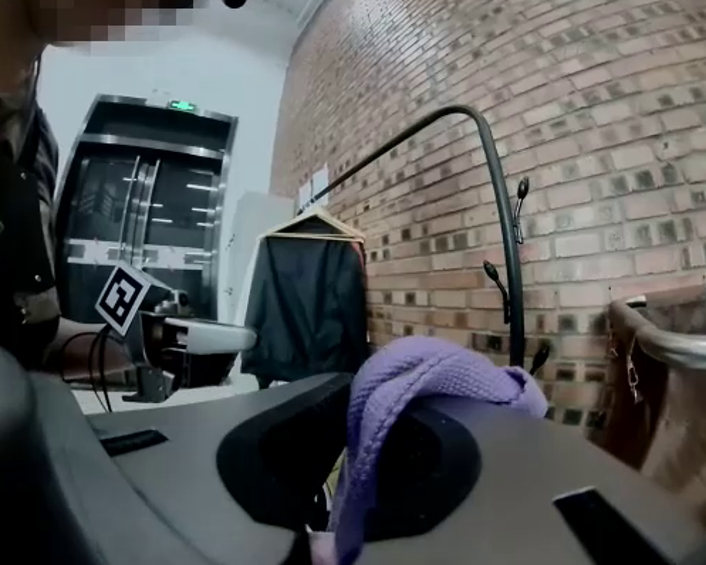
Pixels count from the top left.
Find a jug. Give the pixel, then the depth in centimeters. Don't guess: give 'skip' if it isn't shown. skip
Find a hook. Give the pixel, then the depth in centimeters. Don't guess: give 'skip' if it isn't shown. [520, 192], 29 centimeters
Range to the point at [199, 141] in centimeters? 203
